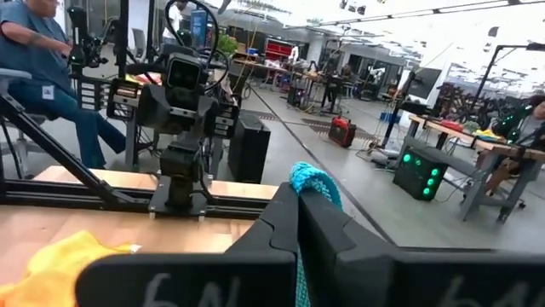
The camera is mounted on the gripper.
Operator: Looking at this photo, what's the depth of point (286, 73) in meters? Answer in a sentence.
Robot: The camera is 5.78 m from point (286, 73).
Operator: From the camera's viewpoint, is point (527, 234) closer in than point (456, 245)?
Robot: nope
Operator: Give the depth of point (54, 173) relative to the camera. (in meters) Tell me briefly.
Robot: Roughly 0.69 m from the viewpoint.
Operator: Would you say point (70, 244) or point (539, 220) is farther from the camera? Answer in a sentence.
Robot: Point (539, 220) sits farther back.
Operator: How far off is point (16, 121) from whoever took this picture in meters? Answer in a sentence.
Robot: It's about 0.51 m away.
